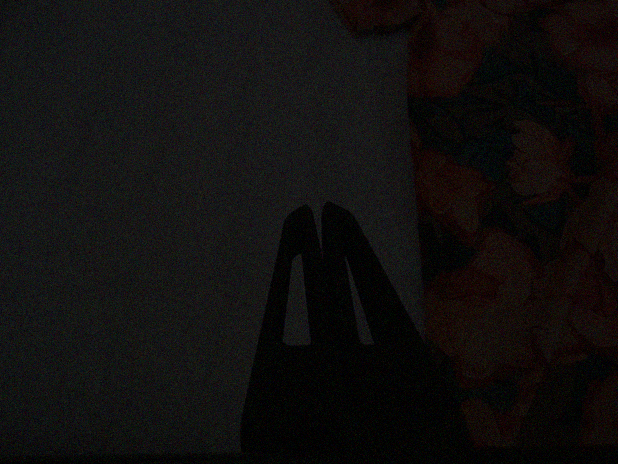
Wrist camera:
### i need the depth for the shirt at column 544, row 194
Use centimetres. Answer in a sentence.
Looking through the camera, the shirt at column 544, row 194 is about 30.2 centimeters away.

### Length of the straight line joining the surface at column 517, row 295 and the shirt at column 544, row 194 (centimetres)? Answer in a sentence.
The shirt at column 544, row 194 lies at a distance from the surface at column 517, row 295 of about 8.2 centimeters.

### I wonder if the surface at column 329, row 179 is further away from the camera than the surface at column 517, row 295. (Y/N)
Y

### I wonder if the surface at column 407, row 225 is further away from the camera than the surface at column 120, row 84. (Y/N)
N

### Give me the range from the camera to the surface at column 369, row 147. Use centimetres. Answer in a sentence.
The depth of the surface at column 369, row 147 is 32.1 centimeters.

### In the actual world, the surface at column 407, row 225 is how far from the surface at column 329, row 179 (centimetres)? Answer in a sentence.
The segment joining the surface at column 407, row 225 and the surface at column 329, row 179 has a length of 6.5 centimeters.

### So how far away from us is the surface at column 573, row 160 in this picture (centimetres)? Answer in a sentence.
The distance between the lens and the surface at column 573, row 160 is 31.8 centimeters.

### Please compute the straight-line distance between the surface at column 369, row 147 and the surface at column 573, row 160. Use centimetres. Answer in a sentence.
The segment joining the surface at column 369, row 147 and the surface at column 573, row 160 has a length of 14.7 centimeters.

